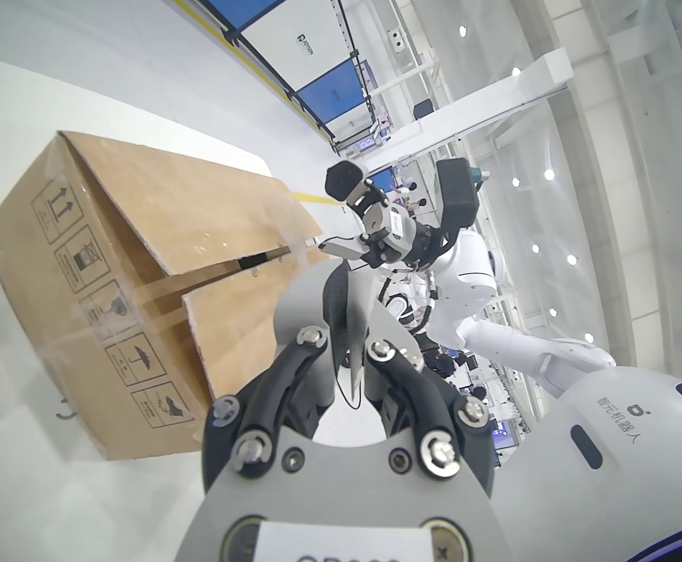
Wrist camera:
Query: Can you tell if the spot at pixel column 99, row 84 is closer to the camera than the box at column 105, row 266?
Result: No
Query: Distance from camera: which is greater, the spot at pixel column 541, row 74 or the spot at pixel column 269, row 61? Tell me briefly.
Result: The spot at pixel column 541, row 74, it's more distant.
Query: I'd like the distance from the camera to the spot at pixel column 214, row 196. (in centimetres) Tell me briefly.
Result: About 23.4 centimeters from the camera.
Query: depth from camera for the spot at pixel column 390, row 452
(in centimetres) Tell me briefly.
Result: 6.0 centimeters from the camera.
